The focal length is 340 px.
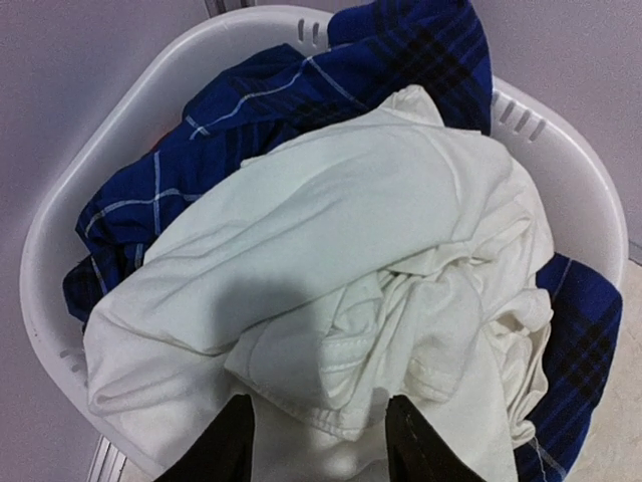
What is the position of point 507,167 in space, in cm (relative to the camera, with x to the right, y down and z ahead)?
(9.8, -3.6, 15.7)

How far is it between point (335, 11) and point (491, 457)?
0.943ft

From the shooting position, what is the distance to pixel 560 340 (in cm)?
15.4

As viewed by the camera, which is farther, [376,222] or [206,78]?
[206,78]

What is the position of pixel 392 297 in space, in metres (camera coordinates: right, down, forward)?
(0.026, 0.022, 0.117)

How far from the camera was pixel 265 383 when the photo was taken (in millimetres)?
105

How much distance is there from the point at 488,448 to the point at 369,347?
7.3cm

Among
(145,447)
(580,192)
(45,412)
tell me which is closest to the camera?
(145,447)

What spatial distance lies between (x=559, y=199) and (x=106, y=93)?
319 millimetres

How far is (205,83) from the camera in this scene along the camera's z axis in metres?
0.239

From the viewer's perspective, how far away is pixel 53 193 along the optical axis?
17.5 cm

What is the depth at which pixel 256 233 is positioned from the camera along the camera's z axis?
0.420ft

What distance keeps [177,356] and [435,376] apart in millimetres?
93

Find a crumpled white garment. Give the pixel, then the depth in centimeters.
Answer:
[401, 191], 12.8 centimeters

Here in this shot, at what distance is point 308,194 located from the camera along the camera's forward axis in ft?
0.447

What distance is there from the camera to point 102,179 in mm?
198

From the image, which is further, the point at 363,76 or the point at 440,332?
the point at 363,76

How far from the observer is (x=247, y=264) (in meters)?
0.117
